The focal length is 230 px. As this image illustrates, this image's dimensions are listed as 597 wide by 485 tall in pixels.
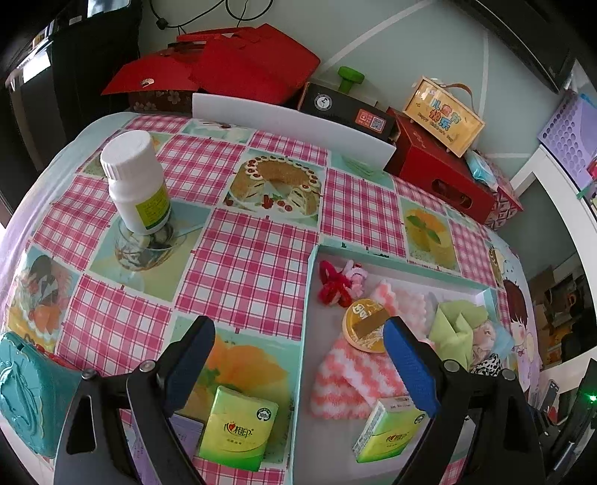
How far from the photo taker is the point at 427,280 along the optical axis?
9.97 inches

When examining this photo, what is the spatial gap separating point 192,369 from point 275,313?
0.416 ft

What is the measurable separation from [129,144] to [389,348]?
23.3 cm

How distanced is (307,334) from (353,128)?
0.36 meters

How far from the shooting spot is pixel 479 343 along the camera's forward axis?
20.3 centimetres

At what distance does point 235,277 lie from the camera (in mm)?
211

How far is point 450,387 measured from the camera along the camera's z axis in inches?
2.24

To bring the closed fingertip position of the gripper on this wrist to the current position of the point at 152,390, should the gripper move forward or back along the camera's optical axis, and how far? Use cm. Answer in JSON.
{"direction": "back", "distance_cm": 7.5}

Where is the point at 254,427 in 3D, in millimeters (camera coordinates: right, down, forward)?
(-31, 124, 130)

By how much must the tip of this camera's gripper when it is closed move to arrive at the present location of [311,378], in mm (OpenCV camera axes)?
(12, 68, 44)

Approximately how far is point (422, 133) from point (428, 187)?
167 mm

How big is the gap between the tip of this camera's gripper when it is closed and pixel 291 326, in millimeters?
76

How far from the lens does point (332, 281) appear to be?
21.1 cm

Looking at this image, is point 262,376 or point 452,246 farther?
point 452,246

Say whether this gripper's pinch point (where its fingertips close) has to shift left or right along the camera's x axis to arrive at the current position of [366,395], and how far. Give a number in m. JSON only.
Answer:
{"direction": "right", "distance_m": 0.056}

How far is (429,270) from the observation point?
239mm

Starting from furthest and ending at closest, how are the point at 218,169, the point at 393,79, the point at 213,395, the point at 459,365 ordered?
the point at 393,79 → the point at 218,169 → the point at 213,395 → the point at 459,365

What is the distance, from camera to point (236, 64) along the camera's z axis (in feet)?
0.94

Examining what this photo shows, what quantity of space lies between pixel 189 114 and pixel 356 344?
61.5cm

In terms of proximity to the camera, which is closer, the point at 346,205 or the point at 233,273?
the point at 233,273

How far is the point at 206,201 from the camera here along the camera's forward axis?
9.73 inches

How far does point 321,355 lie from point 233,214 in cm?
17.3

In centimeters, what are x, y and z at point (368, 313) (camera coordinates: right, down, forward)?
(6.2, 5.0, 19.1)

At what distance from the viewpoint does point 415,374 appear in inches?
2.88

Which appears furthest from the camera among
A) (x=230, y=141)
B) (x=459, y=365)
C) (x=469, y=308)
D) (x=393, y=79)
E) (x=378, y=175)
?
(x=393, y=79)

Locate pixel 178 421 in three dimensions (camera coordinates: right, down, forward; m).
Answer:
(-0.094, 0.131, 0.128)
